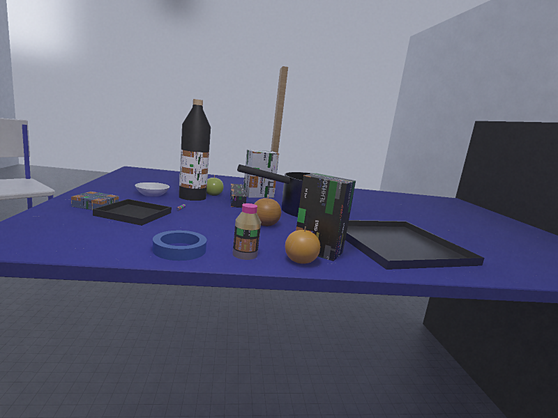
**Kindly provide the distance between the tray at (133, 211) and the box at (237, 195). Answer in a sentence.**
The straight-line distance between the tray at (133, 211) and the box at (237, 195) is 0.307 m.

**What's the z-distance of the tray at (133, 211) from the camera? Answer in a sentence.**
Relative to the camera, the tray at (133, 211) sits at a depth of 0.881 m.

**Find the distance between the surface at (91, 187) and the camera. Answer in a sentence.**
The photo places the surface at (91, 187) at a depth of 1.075 m.

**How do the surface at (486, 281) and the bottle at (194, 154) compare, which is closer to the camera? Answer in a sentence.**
From the camera's viewpoint, the closer of the surface at (486, 281) and the bottle at (194, 154) is the surface at (486, 281).

